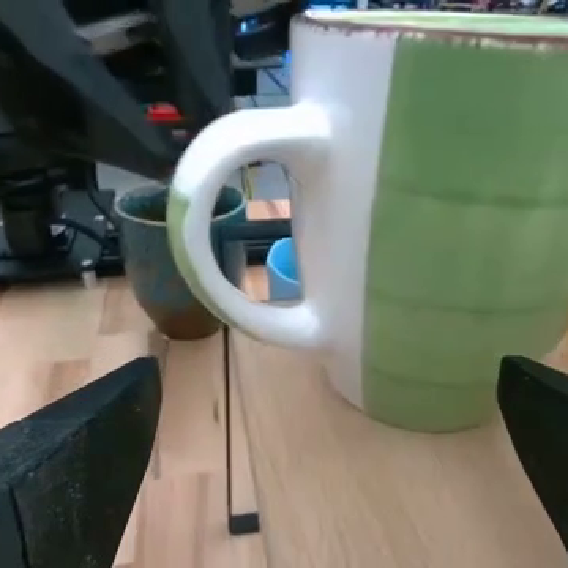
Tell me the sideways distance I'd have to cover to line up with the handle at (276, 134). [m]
0.013 m to the left

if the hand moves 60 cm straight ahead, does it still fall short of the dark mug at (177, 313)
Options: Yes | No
No

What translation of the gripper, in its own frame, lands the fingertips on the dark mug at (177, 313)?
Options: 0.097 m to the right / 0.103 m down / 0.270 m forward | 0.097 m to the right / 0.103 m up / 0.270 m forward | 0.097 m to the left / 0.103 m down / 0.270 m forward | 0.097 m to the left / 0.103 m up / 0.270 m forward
0.097 m to the left / 0.103 m down / 0.270 m forward

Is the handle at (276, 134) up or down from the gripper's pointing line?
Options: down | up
up

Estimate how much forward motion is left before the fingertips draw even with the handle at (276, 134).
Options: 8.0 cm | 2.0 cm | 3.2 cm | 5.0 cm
2.0 cm

